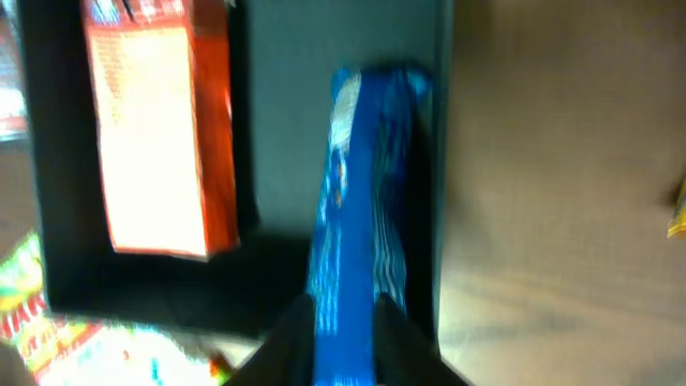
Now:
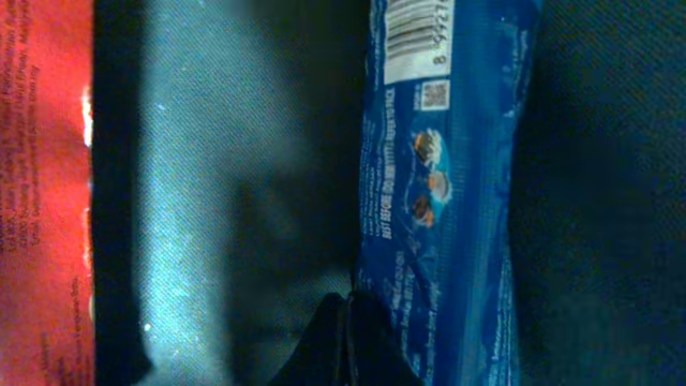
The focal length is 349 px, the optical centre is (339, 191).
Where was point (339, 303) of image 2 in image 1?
on the gripper
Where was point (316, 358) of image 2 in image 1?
on the gripper
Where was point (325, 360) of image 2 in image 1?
on the gripper
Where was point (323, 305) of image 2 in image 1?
on the gripper
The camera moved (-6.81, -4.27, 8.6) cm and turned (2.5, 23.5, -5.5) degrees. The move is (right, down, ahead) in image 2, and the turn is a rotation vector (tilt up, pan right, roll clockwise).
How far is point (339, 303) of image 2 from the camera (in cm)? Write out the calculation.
Match in image 1: it moves with the camera, so can't triangulate
Estimated depth ≈ 8.5 cm
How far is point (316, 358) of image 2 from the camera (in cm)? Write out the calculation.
Match in image 1: it moves with the camera, so can't triangulate
Estimated depth ≈ 6.3 cm
